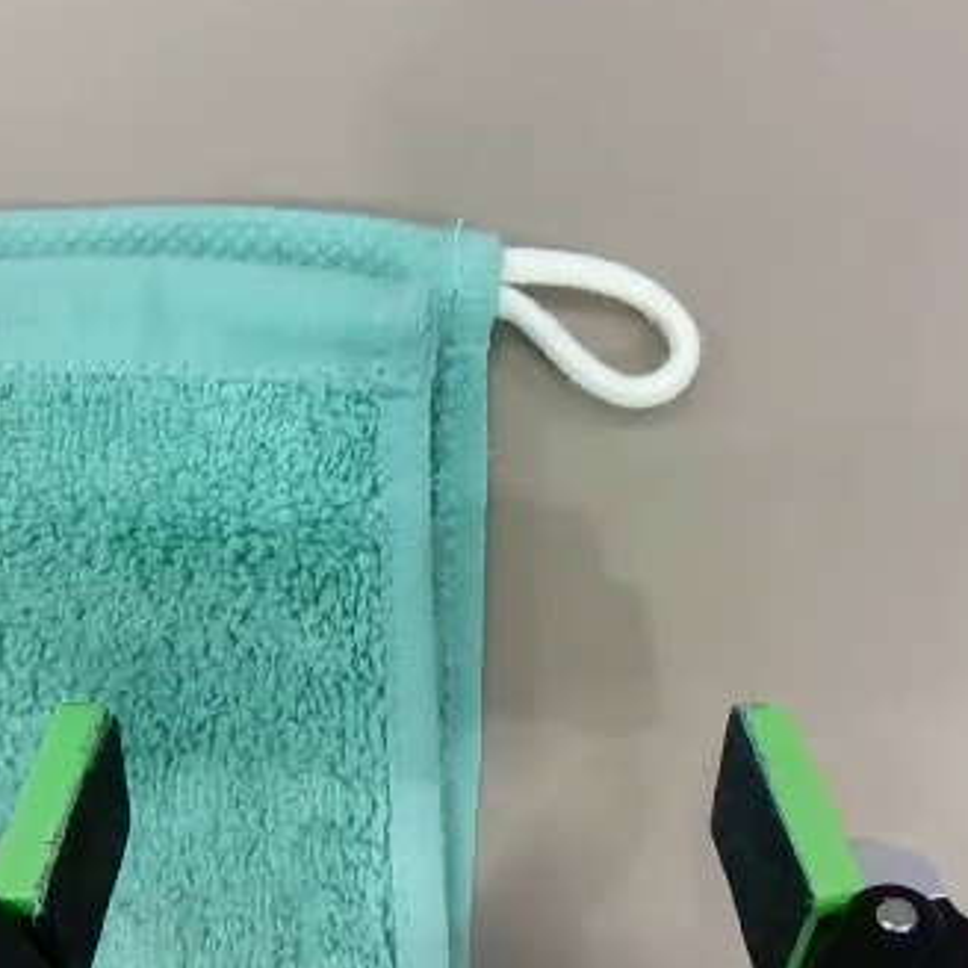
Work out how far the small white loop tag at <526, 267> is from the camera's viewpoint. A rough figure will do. approximately 15 cm
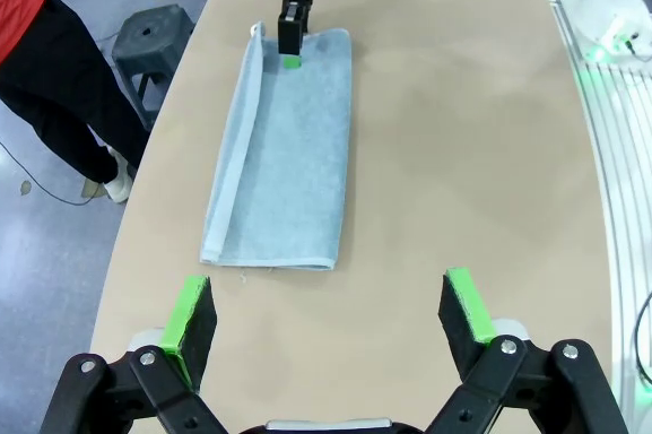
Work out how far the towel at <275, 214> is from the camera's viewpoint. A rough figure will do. approximately 46 cm
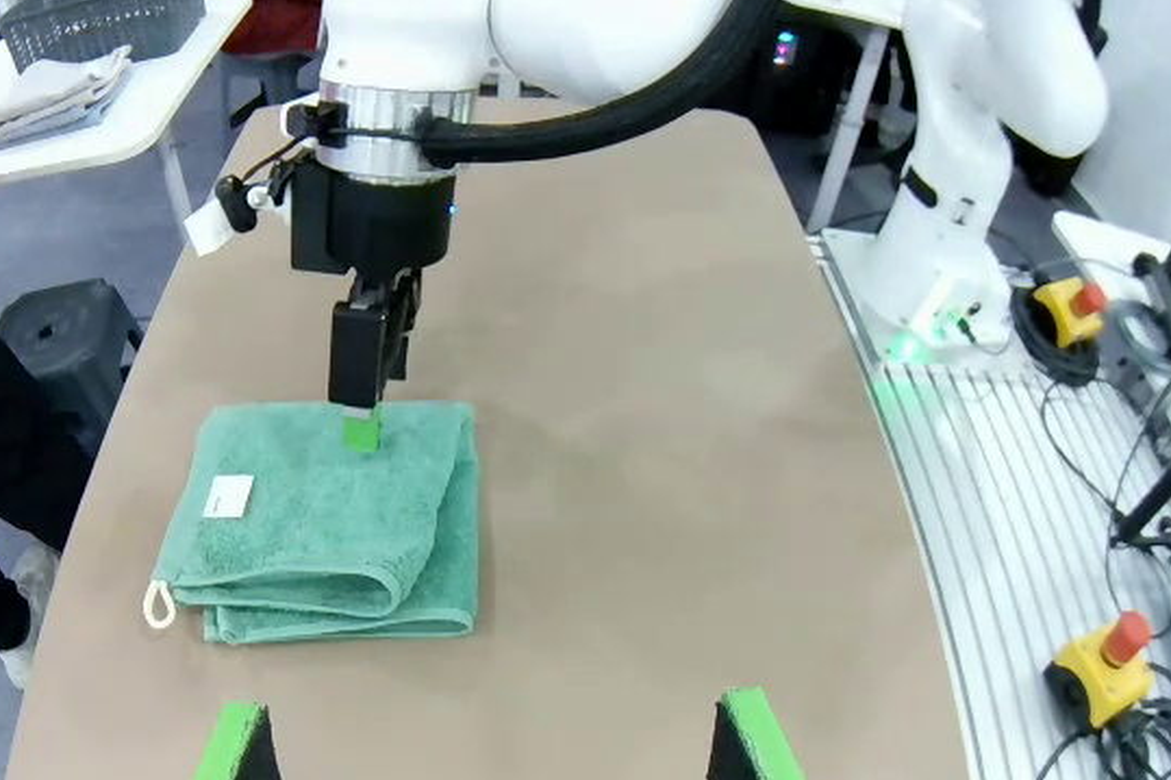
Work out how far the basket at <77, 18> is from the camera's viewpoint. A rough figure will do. approximately 92 cm
